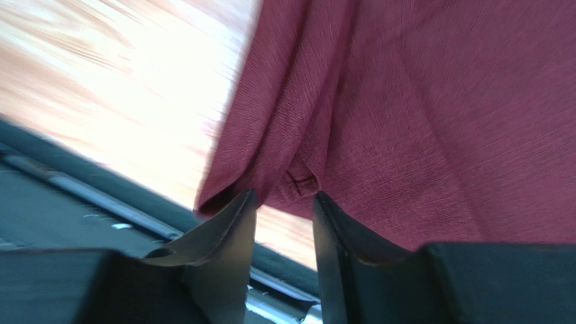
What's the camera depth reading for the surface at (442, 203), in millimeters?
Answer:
190 mm
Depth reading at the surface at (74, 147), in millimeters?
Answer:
212 mm
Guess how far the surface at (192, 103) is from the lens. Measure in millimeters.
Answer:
190 mm
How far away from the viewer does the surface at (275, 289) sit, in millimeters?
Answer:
238 mm
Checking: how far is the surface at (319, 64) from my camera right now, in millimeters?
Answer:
158 mm
